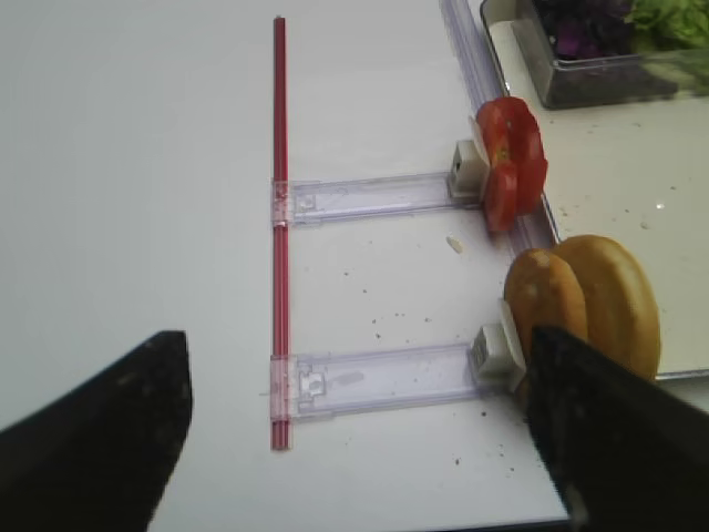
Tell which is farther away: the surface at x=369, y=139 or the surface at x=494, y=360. surface at x=369, y=139
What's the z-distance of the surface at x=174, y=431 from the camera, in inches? 4.4
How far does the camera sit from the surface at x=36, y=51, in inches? 20.2
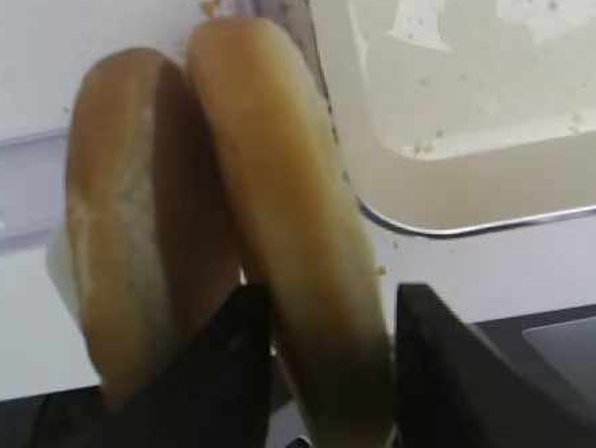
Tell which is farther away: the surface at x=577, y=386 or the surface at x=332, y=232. surface at x=577, y=386
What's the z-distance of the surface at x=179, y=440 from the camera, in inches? 2.8
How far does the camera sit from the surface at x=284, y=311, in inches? 4.0
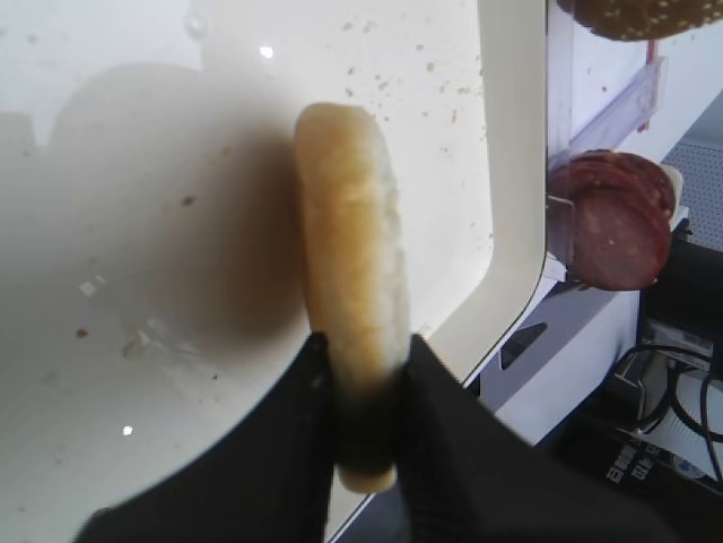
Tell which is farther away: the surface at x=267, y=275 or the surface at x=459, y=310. surface at x=459, y=310
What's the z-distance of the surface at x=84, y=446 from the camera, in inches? 5.9
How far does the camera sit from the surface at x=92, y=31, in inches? 4.7
